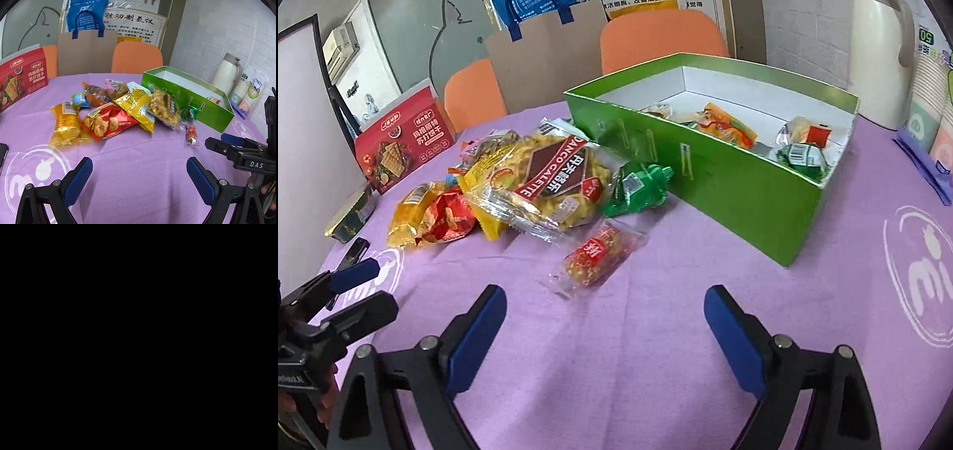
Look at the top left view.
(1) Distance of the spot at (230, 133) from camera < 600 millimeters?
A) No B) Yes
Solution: B
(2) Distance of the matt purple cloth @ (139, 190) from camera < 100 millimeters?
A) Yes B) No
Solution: B
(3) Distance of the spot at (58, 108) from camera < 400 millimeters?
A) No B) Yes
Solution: B
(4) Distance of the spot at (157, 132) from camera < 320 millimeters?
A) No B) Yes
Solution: B
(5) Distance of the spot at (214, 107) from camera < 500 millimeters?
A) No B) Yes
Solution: B
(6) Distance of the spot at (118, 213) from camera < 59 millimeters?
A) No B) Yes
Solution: A
